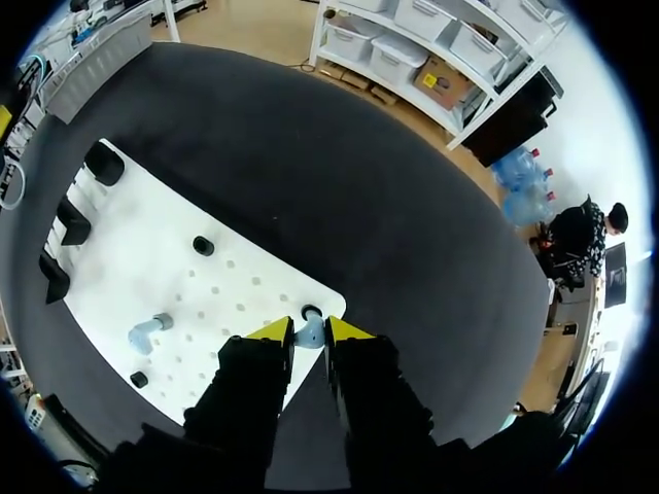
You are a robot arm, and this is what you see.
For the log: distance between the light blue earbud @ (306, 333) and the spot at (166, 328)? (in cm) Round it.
9 cm.
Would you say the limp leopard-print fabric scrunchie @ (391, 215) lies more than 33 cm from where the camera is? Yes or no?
I can't spot any limp leopard-print fabric scrunchie.
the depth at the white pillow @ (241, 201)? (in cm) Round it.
I can't find the white pillow in this picture.
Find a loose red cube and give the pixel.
This image doesn't seem to have a loose red cube in it.
